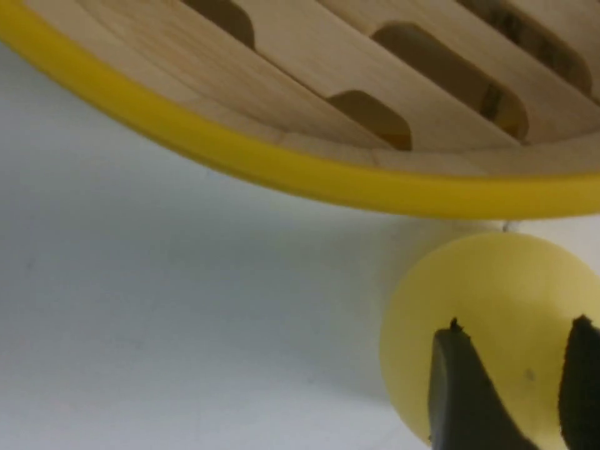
> Work out which of the point at [466, 39] and the point at [5, 367] is closer to the camera.
It looks like the point at [466, 39] is nearer.
> Is the point at [479, 234] less than 7 cm away from where the picture was taken? Yes or no?
No
> Which one's further back, the point at [486, 62] or the point at [275, 208]?
That would be the point at [275, 208].
> What distance is the point at [318, 385] from the camera at? (Unit: cm)
Somewhere near 15.9 cm.
